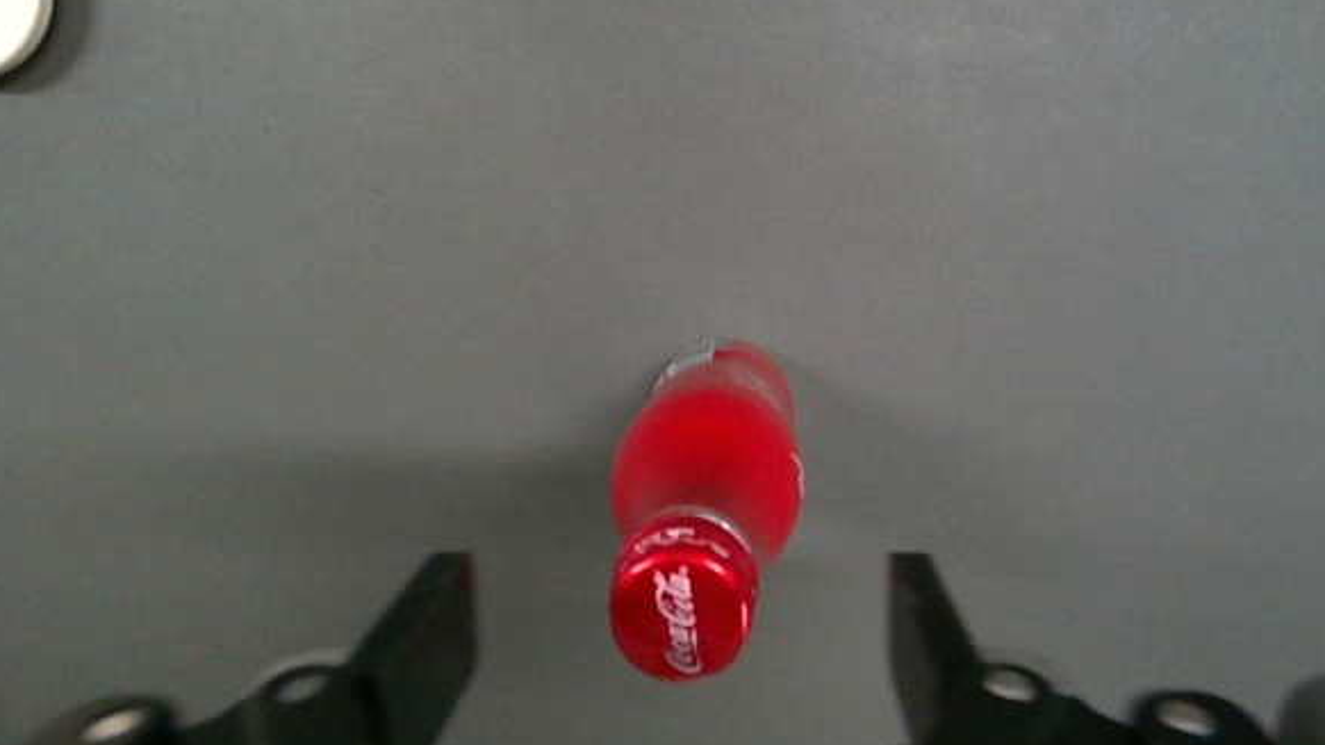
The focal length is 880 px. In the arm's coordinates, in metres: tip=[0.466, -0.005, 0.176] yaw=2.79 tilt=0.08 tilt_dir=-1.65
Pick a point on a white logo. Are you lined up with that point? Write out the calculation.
White logo: at (672, 588)
Where the gripper would land: (678, 545)
Gap right in the image: about -0.001 m
Gap up in the image: about -0.008 m
Image right, in the arm's axes = (cos(yaw), sin(yaw)) = (cos(2.79), sin(2.79)) = (-0.939, 0.344)
Image up, in the arm's axes = (-sin(yaw), cos(yaw)) = (-0.344, -0.939)
Move = gap right * image right + gap up * image up = -0.001 * (-0.939, 0.344) + (-0.008) * (-0.344, -0.939) = (0.004, 0.007) m
New position = tip + move = (0.466, -0.005) + (0.004, 0.007) = (0.470, 0.002) m
Distance to move = sqrt(0.004^2 + 0.007^2) = 0.008 m
Lined up (within 0.02 m)? 0.008 < 0.02, so yes
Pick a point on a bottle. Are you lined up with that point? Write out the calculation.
Bottle: at (706, 461)
Where the gripper would land: (678, 545)
Gap right in the image: about 0.004 m
Gap up in the image: about 0.005 m
Image right, in the arm's axes = (cos(yaw), sin(yaw)) = (cos(2.79), sin(2.79)) = (-0.939, 0.344)
Image up, in the arm's axes = (-sin(yaw), cos(yaw)) = (-0.344, -0.939)
Move = gap right * image right + gap up * image up = 0.004 * (-0.939, 0.344) + 0.005 * (-0.344, -0.939) = (-0.005, -0.003) m
New position = tip + move = (0.466, -0.005) + (-0.005, -0.003) = (0.461, -0.008) m
Distance to move = sqrt((-0.005)^2 + (-0.003)^2) = 0.006 m
Lined up (within 0.02 m)? 0.006 < 0.02, so yes
